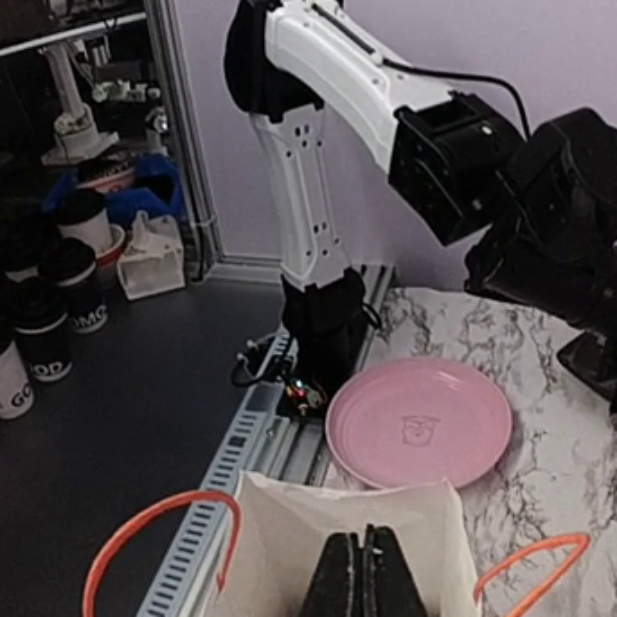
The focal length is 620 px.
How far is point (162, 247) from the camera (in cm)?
91.3
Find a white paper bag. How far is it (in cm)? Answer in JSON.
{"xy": [286, 518], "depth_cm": 31.6}
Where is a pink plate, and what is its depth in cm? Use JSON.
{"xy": [411, 420], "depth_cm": 67.0}
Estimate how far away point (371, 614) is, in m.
0.070
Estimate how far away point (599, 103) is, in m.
0.730
